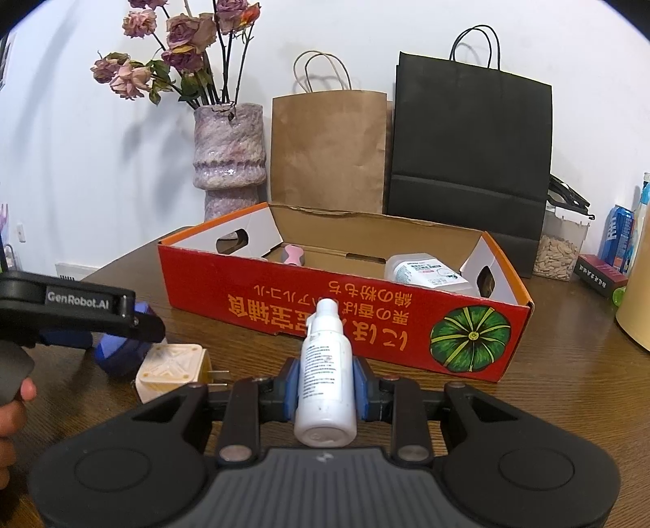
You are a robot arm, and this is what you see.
Who is nearer to the camera, the spot at pixel (x=414, y=385) or the spot at pixel (x=181, y=80)?
The spot at pixel (x=414, y=385)
Give me the depth of the spot at pixel (x=88, y=156).
Around 59.8 centimetres
Need depth of the spot at pixel (x=178, y=412) from the camera.
Around 6.9 centimetres
